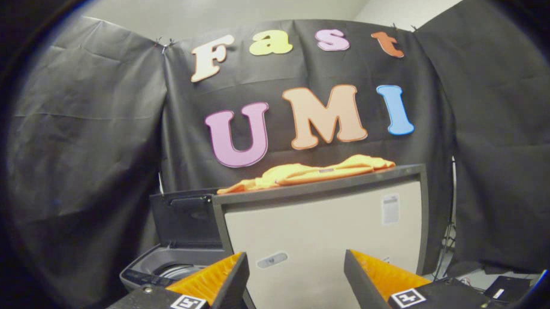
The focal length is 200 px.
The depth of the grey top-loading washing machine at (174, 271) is 507 millimeters.
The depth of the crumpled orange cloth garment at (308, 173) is 321 millimeters.
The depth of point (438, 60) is 746 millimeters.
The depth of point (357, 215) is 283 millimeters.
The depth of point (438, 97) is 785 millimeters.
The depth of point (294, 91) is 818 millimeters.
